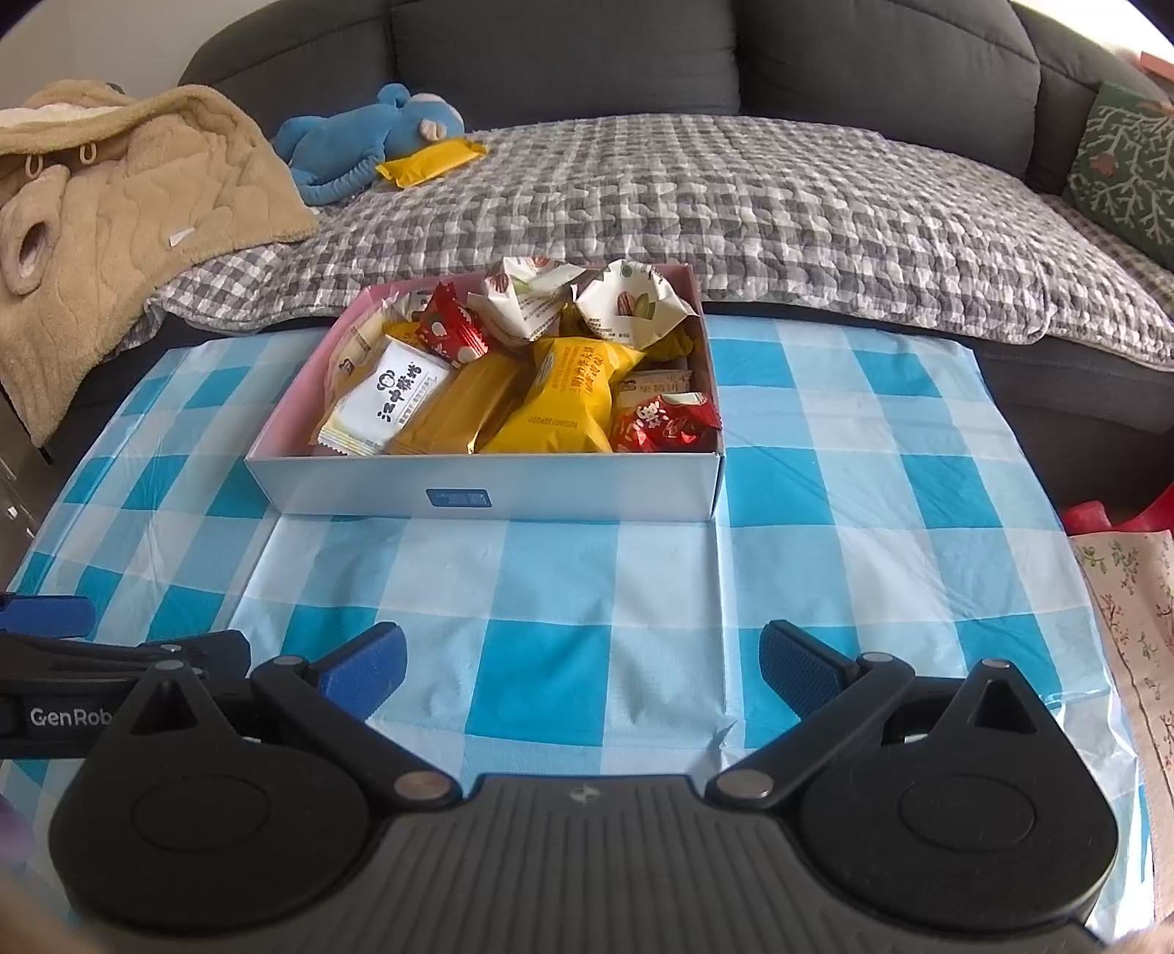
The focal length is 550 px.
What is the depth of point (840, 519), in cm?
25.9
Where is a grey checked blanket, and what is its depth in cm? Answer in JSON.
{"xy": [858, 223], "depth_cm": 37.1}
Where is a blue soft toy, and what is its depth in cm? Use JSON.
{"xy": [332, 153], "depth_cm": 59.0}
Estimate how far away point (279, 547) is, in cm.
28.3
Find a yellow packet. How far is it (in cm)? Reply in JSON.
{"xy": [564, 415], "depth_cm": 26.2}
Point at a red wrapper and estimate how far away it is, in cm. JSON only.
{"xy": [666, 422], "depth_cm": 25.3}
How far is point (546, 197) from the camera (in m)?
0.42
